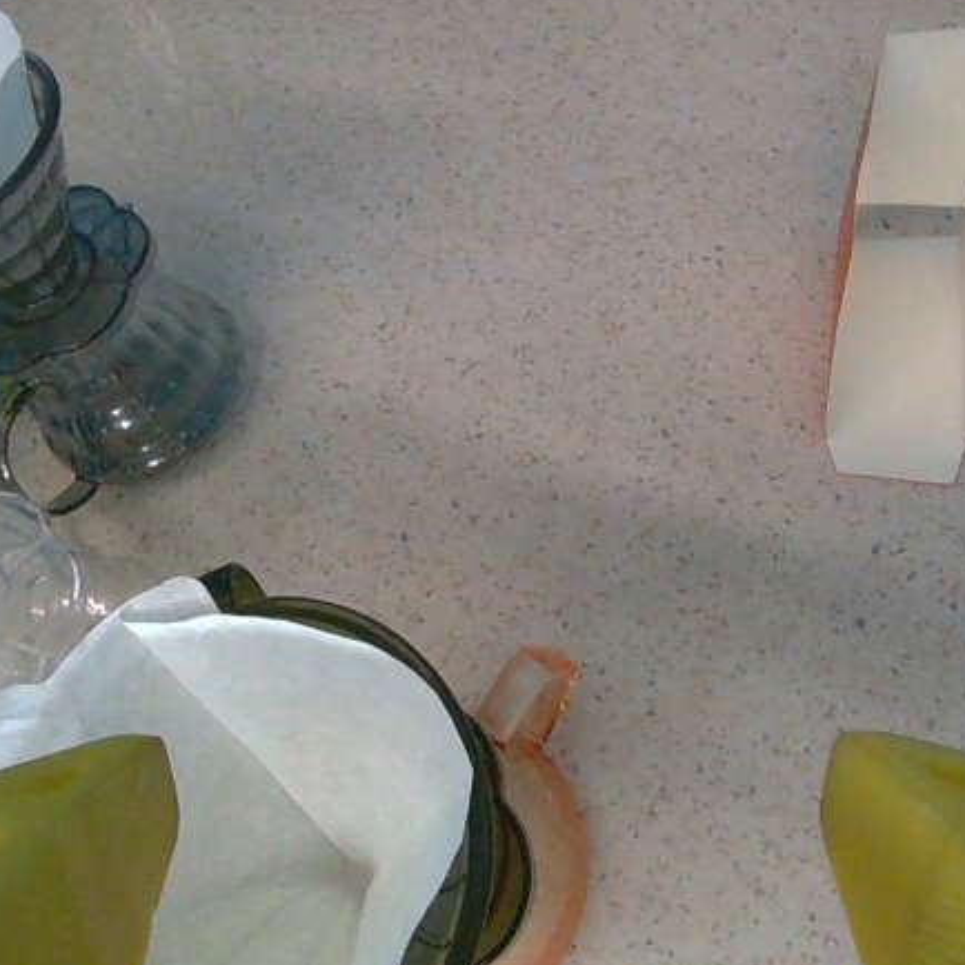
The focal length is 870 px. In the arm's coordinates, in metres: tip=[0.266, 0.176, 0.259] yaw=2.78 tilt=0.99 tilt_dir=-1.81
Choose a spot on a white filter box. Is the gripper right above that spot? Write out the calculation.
White filter box: at (926, 247)
Where the gripper would land: (622, 898)
Gap right in the image ≈ 0.161 m
Gap up in the image ≈ 0.262 m
Image right, in the arm's axes = (cos(yaw), sin(yaw)) = (cos(2.78), sin(2.78)) = (-0.935, 0.354)
Image up, in the arm's axes = (-sin(yaw), cos(yaw)) = (-0.354, -0.935)
Move = gap right * image right + gap up * image up = 0.161 * (-0.935, 0.354) + 0.262 * (-0.354, -0.935) = (-0.243, -0.188) m
New position = tip + move = (0.266, 0.176) + (-0.243, -0.188) = (0.023, -0.012) m
Distance to move = sqrt((-0.243)^2 + (-0.188)^2) = 0.307 m
Lined up (within 0.02 m)? 0.307 >= 0.02, so no
